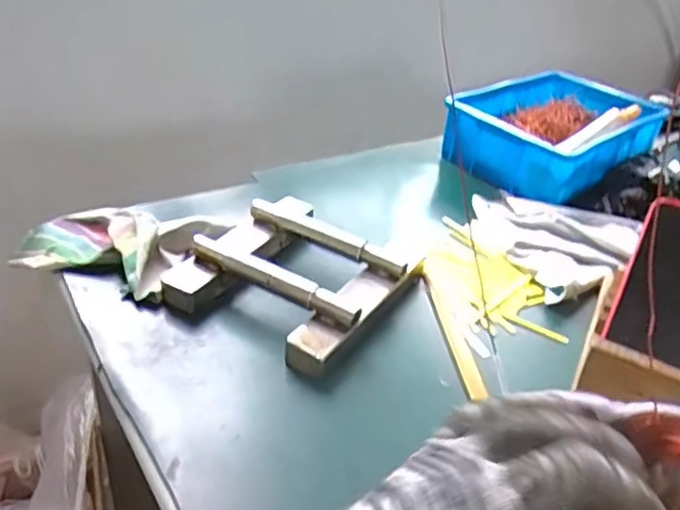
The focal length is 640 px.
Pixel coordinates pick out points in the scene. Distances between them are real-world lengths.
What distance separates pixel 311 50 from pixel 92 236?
38.11 inches

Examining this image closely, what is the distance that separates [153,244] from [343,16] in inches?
36.19

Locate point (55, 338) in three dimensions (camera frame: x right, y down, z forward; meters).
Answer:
(-0.517, 0.151, 1.163)

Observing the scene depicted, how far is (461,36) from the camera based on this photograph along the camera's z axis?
1.68 m

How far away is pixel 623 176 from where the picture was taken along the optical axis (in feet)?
2.63

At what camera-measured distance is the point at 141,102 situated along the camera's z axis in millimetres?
1462

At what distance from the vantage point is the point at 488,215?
777mm

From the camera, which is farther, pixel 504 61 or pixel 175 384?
pixel 504 61

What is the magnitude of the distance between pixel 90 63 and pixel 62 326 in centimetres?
53.9

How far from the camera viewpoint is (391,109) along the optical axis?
161.3 centimetres

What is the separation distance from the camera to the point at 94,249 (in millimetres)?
622

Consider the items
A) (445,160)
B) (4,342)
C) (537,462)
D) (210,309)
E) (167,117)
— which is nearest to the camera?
(537,462)

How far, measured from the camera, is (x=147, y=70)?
1363 mm

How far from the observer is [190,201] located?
753mm

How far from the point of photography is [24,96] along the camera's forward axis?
1309 millimetres

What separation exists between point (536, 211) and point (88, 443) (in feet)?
2.08

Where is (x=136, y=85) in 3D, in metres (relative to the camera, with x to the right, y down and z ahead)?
(-0.447, -0.373, 1.406)

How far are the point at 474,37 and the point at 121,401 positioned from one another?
152.3cm

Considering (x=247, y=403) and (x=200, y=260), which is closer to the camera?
(x=247, y=403)

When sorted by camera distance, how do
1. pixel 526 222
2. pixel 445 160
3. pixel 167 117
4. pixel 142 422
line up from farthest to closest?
pixel 167 117
pixel 445 160
pixel 526 222
pixel 142 422

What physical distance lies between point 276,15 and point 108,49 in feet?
1.16

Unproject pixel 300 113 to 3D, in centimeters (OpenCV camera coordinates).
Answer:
(-9.6, -34.7, 156.8)

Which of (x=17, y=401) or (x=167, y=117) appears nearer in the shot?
(x=17, y=401)
